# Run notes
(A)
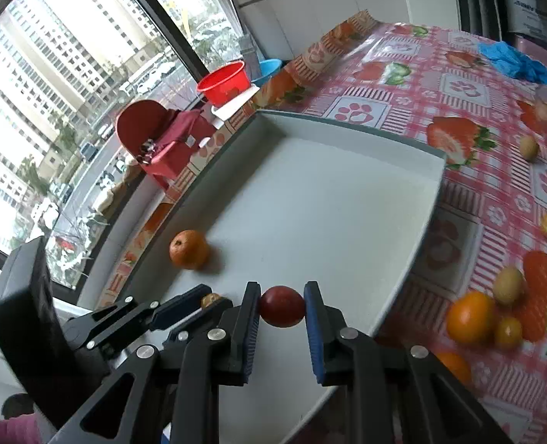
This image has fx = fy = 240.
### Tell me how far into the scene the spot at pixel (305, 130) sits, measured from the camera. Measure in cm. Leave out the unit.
23.7

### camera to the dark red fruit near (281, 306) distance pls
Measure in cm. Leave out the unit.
11.0

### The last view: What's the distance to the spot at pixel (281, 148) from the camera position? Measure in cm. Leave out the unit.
25.8

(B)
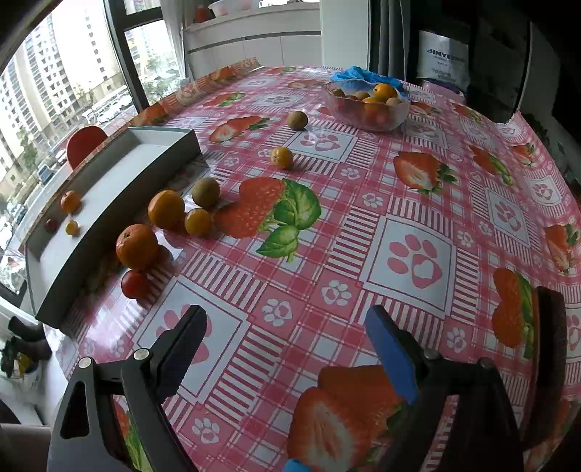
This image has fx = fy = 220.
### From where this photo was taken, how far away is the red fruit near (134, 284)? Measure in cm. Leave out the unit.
14.4

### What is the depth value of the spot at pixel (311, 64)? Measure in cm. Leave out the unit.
103.7

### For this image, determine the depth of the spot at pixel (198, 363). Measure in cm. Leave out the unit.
12.5

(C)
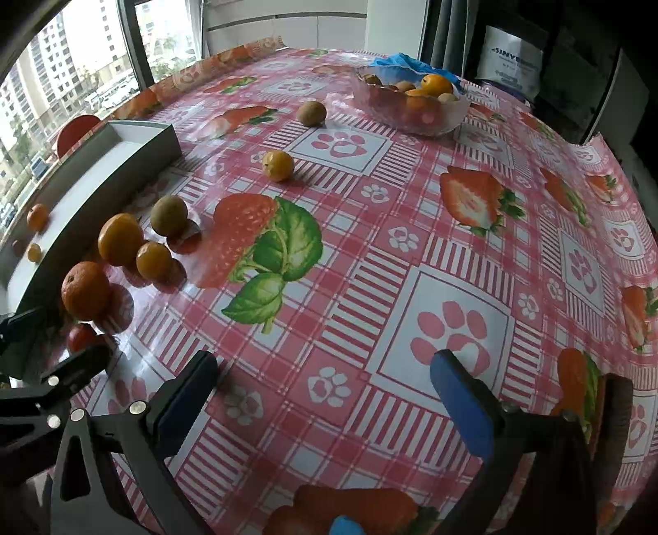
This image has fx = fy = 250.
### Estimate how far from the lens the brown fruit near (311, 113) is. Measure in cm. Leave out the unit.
19.8

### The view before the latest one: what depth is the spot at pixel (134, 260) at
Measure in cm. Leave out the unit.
15.1

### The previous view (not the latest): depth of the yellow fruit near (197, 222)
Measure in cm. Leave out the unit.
17.0

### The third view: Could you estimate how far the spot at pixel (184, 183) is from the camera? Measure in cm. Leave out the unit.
17.6

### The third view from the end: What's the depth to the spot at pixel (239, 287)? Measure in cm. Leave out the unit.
19.4

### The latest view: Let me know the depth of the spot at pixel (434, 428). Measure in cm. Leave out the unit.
9.7

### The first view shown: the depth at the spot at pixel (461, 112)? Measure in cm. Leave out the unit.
18.9

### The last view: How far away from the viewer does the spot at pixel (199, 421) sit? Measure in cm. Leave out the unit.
9.9

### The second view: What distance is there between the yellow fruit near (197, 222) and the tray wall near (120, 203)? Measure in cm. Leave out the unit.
10.6

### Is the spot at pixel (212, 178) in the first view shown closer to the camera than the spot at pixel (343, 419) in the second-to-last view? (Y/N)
N

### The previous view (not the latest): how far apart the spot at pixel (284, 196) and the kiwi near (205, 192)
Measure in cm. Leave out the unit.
7.0

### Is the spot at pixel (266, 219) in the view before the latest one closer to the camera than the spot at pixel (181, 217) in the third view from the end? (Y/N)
Y

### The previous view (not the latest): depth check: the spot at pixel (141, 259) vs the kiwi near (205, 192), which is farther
kiwi near (205, 192)

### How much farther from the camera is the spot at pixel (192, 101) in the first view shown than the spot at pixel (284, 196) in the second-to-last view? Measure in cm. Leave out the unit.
127.8

